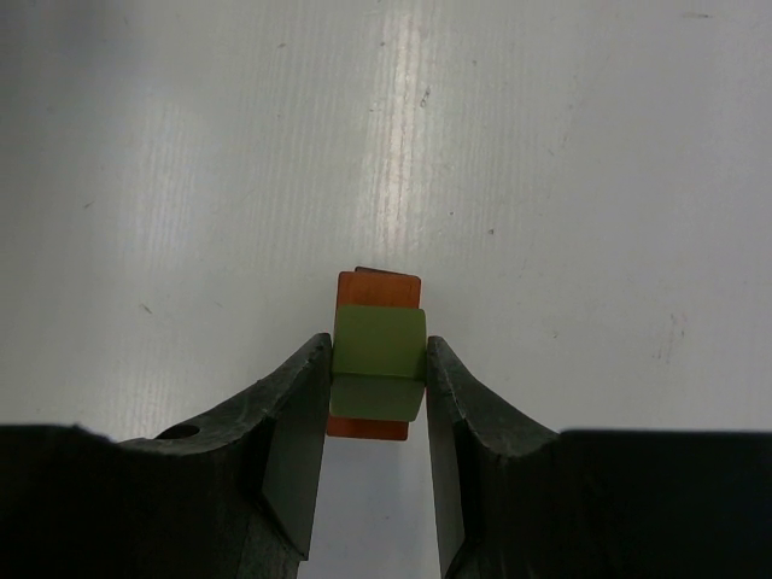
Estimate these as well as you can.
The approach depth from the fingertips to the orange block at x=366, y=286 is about 0.03 m.
